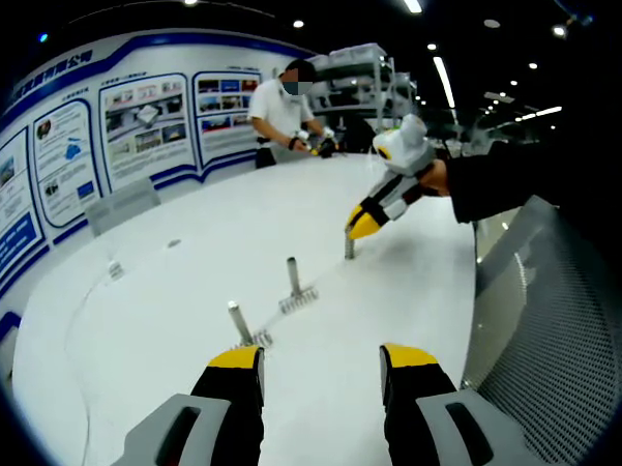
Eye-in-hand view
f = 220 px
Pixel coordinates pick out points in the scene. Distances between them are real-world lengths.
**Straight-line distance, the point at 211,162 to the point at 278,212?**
about 2.087 metres

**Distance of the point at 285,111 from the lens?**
about 1.378 metres

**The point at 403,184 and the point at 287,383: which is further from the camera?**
the point at 403,184

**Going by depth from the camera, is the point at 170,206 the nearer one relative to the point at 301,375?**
no

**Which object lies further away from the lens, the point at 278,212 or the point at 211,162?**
the point at 211,162

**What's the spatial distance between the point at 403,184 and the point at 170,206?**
about 0.916 metres

